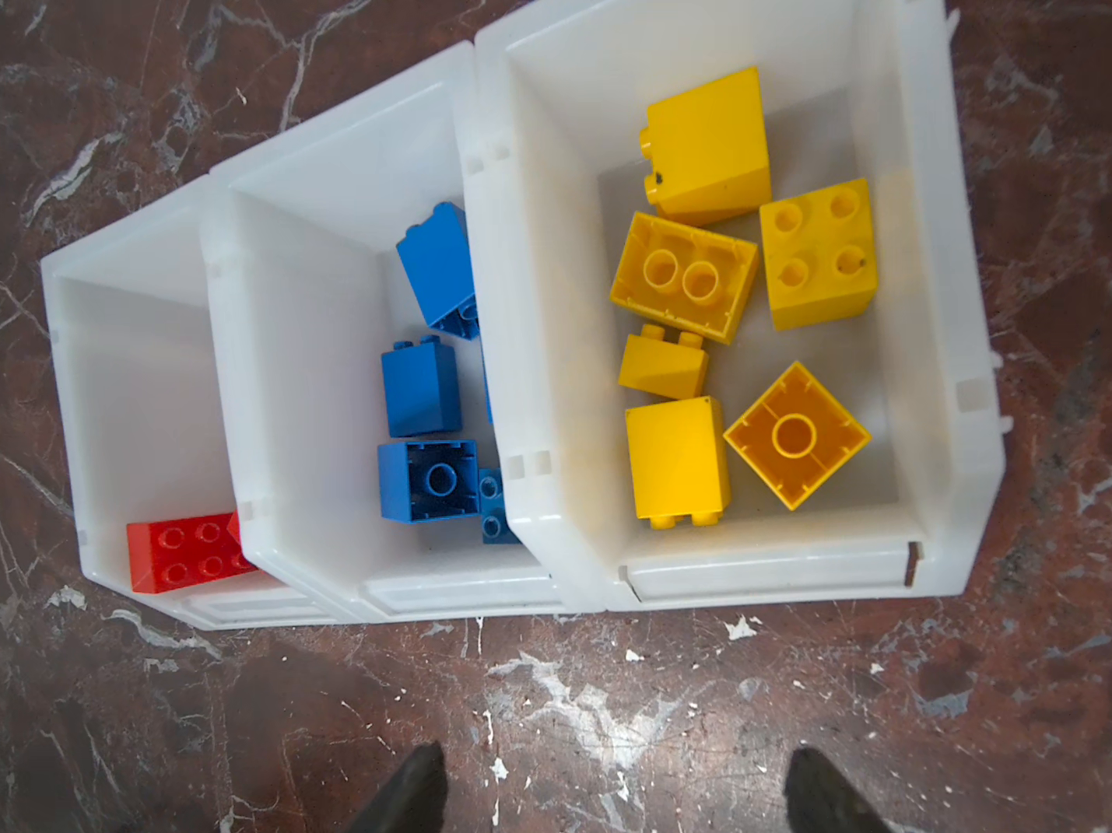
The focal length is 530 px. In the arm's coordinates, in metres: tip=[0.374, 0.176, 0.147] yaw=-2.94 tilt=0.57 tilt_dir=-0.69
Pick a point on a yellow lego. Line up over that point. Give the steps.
Yellow lego: at (703, 141)
Going straight down, the gripper lands at: (710, 610)
Error right in the image ≈ -0.003 m
Error up in the image ≈ 0.155 m
Image right, in the arm's axes = (cos(yaw), sin(yaw)) = (cos(-2.94), sin(-2.94)) = (-0.980, -0.200)
Image up, in the arm's axes = (-sin(yaw), cos(yaw)) = (0.200, -0.980)
Move = error right * image right + error up * image up = -0.003 * (-0.980, -0.200) + 0.155 * (0.200, -0.980) = (0.034, -0.151) m
New position = tip + move = (0.374, 0.176) + (0.034, -0.151) = (0.408, 0.025) m
Length of the move = sqrt(0.034^2 + (-0.151)^2) = 0.155 m
Lined up already (within 0.02 m)? 0.155 >= 0.02, so no
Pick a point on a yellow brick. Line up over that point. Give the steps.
Yellow brick: at (796, 435)
Going straight down, the gripper lands at: (710, 610)
Error right in the image ≈ 0.028 m
Error up in the image ≈ 0.059 m
Image right, in the arm's axes = (cos(yaw), sin(yaw)) = (cos(-2.94), sin(-2.94)) = (-0.980, -0.200)
Image up, in the arm's axes = (-sin(yaw), cos(yaw)) = (0.200, -0.980)
Move = error right * image right + error up * image up = 0.028 * (-0.980, -0.200) + 0.059 * (0.200, -0.980) = (-0.016, -0.063) m
New position = tip + move = (0.374, 0.176) + (-0.016, -0.063) = (0.358, 0.113) m
Length of the move = sqrt((-0.016)^2 + (-0.063)^2) = 0.065 m
Lined up already (within 0.02 m)? 0.065 >= 0.02, so no
